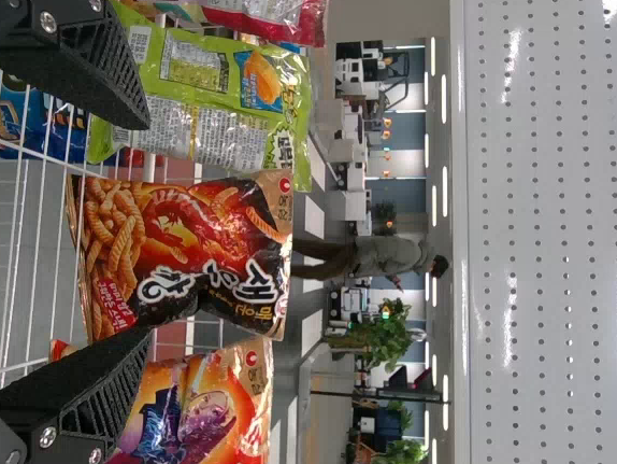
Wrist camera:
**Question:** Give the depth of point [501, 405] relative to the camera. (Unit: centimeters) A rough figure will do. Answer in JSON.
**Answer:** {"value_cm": 40}

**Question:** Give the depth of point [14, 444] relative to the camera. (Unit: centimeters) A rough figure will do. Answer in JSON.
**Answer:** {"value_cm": 9}

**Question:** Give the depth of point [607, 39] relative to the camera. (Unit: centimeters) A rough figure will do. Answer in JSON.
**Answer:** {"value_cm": 41}

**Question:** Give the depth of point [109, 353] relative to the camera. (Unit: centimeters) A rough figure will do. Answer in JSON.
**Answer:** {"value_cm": 14}

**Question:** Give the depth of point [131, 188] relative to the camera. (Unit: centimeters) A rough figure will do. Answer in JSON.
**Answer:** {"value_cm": 38}

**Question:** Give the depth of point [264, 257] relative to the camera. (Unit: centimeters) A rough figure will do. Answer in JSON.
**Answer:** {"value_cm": 39}

